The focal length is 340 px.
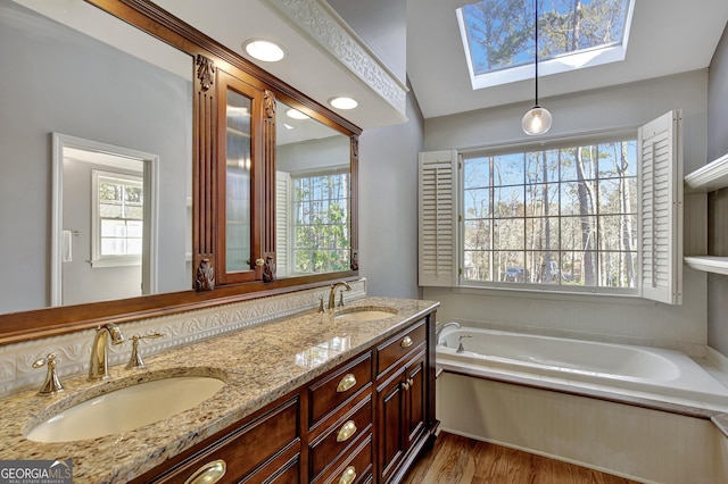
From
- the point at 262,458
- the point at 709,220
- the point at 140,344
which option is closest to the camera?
the point at 262,458

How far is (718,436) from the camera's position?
5.42 ft

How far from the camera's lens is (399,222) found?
302 cm

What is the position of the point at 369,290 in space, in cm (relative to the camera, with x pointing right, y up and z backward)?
(4, -37, -255)

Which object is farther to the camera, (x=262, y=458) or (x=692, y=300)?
(x=692, y=300)

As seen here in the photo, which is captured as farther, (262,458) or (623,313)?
(623,313)

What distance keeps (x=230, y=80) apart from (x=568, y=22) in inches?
105

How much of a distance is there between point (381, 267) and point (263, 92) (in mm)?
1579

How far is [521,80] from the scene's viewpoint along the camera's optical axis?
291 cm

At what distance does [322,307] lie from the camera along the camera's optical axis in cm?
181

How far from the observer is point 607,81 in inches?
107

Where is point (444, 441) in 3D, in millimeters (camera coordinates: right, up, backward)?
(529, -1317, -2211)

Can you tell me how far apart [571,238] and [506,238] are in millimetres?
528

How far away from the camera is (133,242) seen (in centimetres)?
110

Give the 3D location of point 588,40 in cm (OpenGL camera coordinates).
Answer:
(178, 160, -266)

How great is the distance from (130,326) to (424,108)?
3112 mm

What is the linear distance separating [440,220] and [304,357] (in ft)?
8.20

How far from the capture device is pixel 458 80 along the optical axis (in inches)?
119

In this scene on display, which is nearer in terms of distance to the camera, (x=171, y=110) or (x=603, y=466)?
(x=171, y=110)

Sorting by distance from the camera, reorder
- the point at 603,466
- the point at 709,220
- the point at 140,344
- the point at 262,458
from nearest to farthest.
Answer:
the point at 262,458
the point at 140,344
the point at 603,466
the point at 709,220

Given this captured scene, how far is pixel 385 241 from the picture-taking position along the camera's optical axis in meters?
2.76

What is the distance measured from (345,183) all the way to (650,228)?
2.32 metres

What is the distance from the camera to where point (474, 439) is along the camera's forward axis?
87.9 inches
